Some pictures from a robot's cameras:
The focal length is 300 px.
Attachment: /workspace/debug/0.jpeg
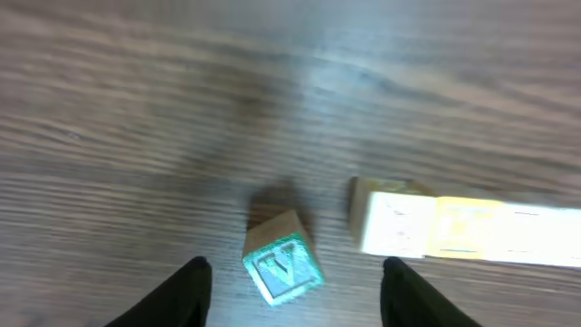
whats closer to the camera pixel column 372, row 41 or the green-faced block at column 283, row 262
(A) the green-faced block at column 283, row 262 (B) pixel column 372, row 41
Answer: (A)
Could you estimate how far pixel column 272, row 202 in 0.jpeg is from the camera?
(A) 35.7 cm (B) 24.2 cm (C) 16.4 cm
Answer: (C)
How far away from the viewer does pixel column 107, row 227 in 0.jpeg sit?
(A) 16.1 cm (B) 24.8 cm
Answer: (A)
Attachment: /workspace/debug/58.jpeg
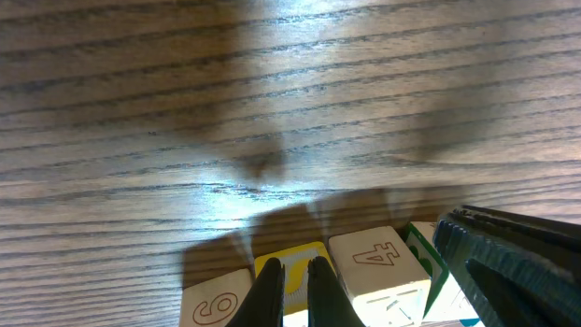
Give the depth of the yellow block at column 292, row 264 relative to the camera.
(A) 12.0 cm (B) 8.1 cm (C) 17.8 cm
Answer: (A)
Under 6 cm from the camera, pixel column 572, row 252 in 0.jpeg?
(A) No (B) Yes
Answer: (A)
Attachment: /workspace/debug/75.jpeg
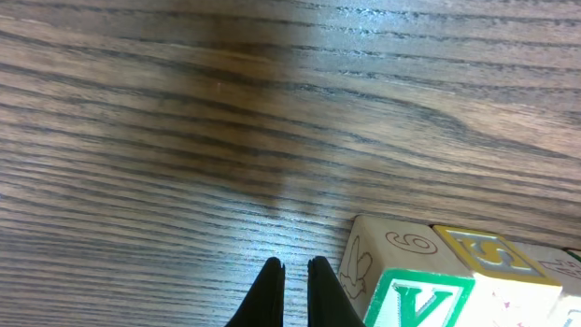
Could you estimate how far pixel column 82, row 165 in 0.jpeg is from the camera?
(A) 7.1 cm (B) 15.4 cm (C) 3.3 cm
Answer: (B)
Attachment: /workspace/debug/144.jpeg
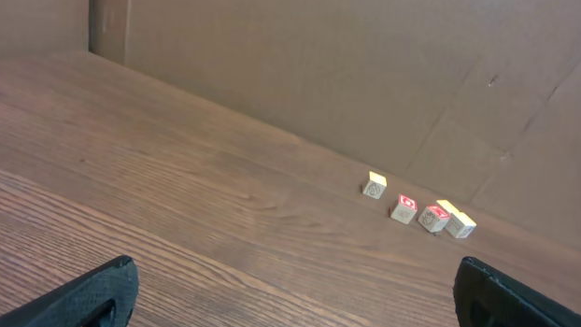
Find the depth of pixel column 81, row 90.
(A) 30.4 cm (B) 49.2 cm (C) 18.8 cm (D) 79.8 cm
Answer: (B)
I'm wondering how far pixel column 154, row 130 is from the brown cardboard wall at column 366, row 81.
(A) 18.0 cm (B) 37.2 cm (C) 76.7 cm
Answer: (B)
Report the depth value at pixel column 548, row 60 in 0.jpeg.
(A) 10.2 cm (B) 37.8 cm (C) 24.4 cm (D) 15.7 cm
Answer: (D)
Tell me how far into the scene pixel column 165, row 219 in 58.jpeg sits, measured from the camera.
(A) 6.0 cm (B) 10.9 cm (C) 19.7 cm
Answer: (B)
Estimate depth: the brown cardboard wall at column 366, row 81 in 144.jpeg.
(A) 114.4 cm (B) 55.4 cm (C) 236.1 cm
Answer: (B)
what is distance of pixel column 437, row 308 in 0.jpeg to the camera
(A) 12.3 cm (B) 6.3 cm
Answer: (B)
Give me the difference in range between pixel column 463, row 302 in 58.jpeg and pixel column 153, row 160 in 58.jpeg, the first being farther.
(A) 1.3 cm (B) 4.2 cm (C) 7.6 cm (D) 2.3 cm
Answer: (D)
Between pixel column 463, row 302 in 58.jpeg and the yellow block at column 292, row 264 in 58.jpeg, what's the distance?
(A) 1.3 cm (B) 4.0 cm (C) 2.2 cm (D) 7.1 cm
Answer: (D)
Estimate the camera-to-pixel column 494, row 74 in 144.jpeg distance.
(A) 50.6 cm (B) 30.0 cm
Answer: (A)
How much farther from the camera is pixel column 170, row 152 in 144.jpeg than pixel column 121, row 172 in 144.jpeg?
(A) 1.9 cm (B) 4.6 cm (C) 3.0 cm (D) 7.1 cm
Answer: (D)
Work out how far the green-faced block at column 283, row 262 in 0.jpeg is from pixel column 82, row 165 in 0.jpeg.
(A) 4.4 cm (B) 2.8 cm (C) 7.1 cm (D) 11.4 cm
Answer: (D)
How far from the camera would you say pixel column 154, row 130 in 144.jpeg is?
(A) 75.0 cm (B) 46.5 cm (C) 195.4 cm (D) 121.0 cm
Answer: (B)
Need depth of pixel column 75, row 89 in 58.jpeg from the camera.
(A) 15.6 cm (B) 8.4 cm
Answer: (B)
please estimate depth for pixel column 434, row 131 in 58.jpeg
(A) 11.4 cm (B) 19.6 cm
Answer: (A)
